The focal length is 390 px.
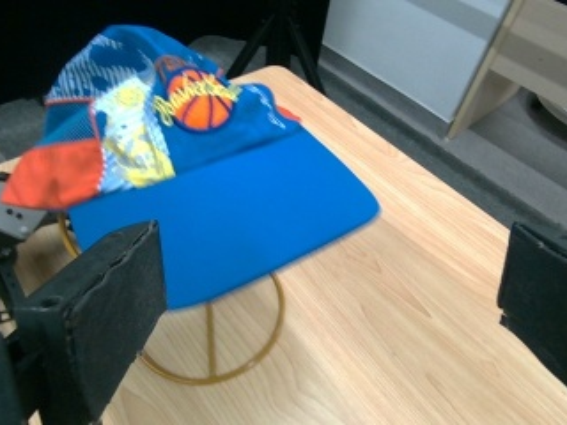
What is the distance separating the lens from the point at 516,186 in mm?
1423

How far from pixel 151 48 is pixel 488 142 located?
167.8 centimetres

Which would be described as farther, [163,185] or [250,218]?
[163,185]

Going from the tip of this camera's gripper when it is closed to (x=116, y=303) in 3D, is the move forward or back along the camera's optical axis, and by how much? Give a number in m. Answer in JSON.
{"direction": "back", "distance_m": 0.039}

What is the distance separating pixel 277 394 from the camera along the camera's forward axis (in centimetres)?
35.1

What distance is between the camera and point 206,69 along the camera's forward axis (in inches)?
7.67

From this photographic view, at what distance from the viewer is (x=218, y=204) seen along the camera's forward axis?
0.172 metres

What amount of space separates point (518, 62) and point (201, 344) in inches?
54.73

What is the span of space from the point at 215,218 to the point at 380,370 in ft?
0.920

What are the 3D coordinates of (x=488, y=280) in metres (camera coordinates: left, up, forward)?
(-0.240, -0.080, 0.442)

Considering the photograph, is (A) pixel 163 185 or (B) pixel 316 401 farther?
(B) pixel 316 401

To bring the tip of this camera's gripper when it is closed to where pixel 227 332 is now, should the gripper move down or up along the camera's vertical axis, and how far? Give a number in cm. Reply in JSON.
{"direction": "down", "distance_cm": 11.2}

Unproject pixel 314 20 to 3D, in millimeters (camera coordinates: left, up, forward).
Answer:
(-129, 796, 1585)

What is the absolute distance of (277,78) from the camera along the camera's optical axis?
684 millimetres

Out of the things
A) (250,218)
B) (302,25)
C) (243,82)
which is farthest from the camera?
(302,25)

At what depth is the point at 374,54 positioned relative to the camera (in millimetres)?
1642

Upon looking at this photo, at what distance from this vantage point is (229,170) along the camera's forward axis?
0.186 m

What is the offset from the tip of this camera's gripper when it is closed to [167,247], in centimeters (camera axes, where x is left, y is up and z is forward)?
(6.2, -0.8, 5.2)

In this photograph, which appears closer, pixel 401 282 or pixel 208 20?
pixel 401 282

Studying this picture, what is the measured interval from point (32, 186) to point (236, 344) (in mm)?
230

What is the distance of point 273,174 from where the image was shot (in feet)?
0.607

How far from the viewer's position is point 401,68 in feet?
5.163

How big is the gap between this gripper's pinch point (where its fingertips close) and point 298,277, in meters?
0.324

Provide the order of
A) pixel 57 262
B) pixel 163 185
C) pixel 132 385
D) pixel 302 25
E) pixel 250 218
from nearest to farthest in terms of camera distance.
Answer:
pixel 250 218 → pixel 163 185 → pixel 132 385 → pixel 57 262 → pixel 302 25

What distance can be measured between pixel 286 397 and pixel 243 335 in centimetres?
7.1

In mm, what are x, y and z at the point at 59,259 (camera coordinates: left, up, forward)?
(243, -51, 424)

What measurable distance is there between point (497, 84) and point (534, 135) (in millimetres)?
320
